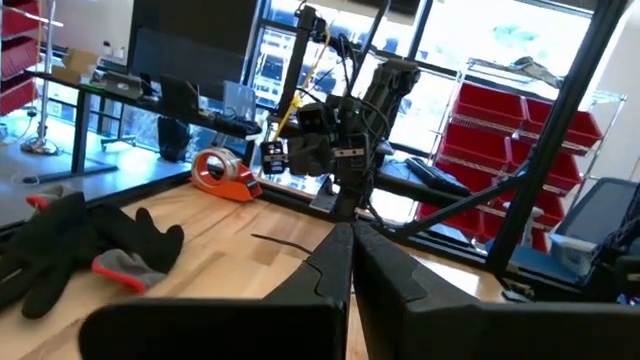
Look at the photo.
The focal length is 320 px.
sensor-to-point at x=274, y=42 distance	3.45 m.
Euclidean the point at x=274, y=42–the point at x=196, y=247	3.37 m.
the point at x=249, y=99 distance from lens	3.05 m.
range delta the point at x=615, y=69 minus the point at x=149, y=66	-0.71 m.
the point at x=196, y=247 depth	0.51 m.
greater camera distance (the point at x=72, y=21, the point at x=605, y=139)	The point at x=72, y=21.
